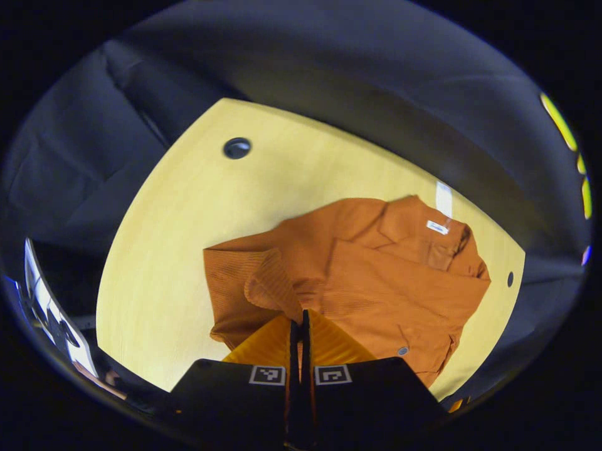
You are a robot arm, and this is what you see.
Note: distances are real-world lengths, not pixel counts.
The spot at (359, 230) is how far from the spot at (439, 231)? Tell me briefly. ~16.3 centimeters
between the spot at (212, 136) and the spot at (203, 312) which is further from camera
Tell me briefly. The spot at (212, 136) is farther.
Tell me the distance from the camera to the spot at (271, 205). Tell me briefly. The camera is 30.4 centimeters from the spot at (271, 205).
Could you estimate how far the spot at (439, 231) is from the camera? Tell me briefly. Looks like 30.3 centimeters.
